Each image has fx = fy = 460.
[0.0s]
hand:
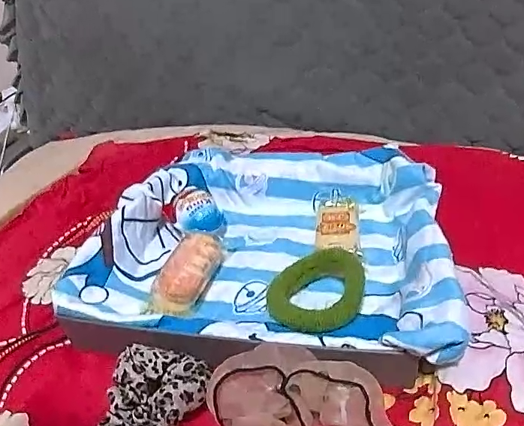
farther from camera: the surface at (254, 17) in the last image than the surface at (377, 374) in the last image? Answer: yes
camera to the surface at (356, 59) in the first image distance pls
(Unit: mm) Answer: about 670 mm
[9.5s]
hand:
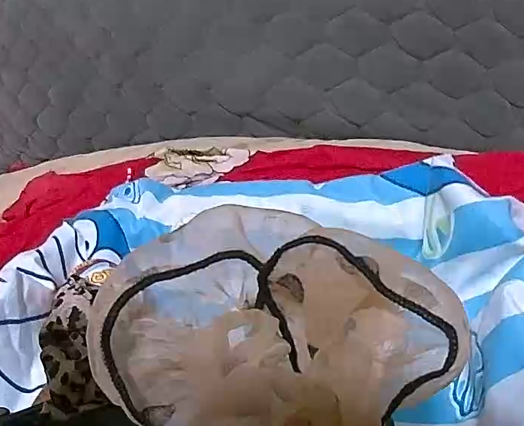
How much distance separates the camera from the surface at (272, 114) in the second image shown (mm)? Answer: about 514 mm
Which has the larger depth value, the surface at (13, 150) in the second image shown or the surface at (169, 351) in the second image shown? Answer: the surface at (13, 150) in the second image shown
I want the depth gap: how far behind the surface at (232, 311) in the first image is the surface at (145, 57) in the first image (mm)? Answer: about 370 mm
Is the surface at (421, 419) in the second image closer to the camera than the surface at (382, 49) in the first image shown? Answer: yes
